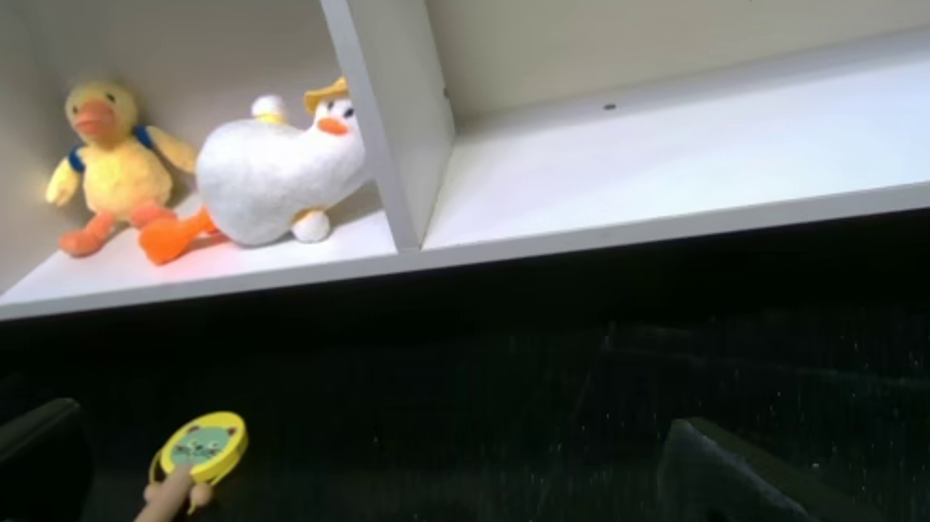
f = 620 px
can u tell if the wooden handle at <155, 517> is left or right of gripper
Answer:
left
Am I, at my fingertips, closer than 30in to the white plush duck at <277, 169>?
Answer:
yes
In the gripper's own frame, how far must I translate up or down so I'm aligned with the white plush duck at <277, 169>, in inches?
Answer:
down 2.5
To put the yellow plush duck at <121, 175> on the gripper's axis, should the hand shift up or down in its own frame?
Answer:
down
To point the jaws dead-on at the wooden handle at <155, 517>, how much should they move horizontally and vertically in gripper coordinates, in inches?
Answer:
left 4.6 and down 7.9
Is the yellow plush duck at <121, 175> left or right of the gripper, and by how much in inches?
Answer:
left 8.0
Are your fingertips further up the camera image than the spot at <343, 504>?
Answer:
yes
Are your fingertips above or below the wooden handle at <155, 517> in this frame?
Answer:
above
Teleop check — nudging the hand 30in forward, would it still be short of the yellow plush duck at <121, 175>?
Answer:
no
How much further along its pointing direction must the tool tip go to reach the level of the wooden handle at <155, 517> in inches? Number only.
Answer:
5.0
